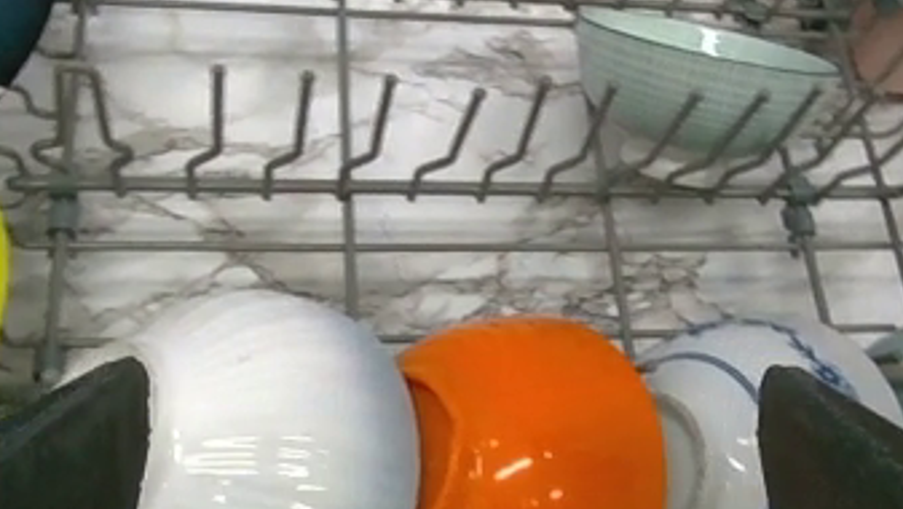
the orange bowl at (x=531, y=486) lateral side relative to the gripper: right
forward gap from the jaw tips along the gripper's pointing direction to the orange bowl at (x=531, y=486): 6 centimetres
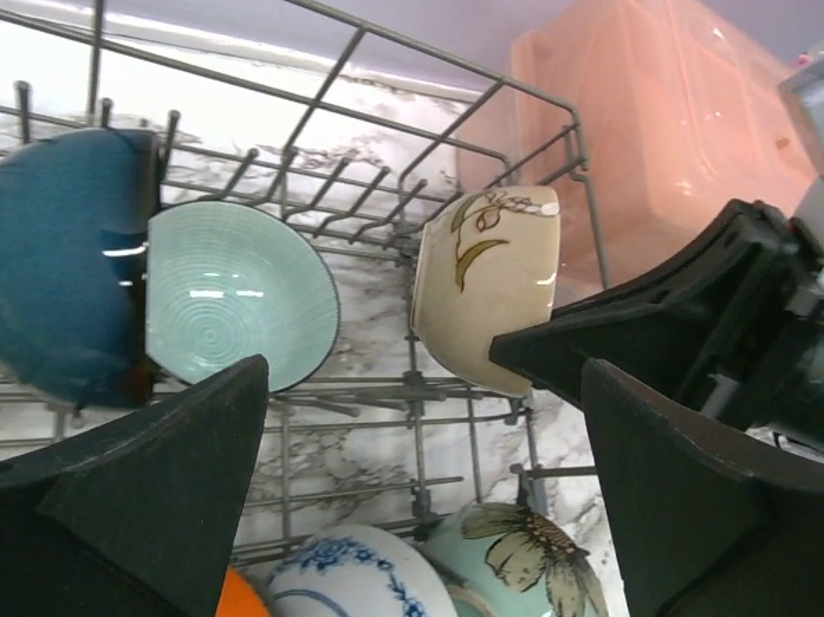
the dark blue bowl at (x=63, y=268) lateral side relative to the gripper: left
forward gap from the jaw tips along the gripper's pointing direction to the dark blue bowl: 5 centimetres
